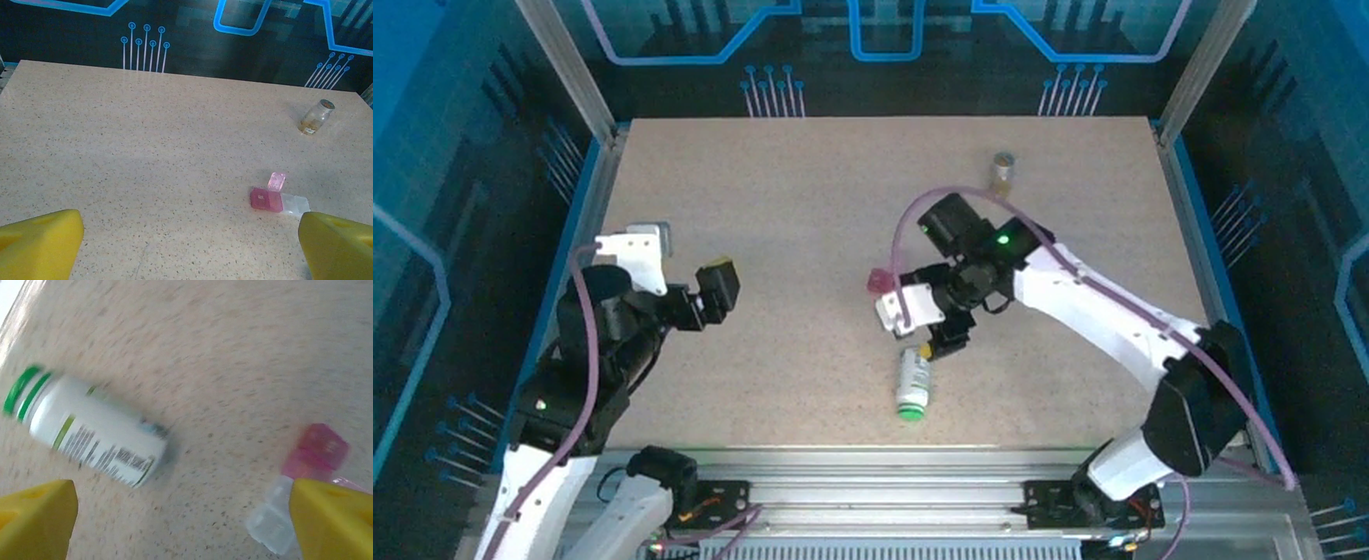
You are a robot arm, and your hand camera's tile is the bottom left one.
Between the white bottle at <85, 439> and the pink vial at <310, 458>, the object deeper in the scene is the pink vial.
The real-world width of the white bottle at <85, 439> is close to 4.9 cm.
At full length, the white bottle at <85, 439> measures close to 10.7 cm.
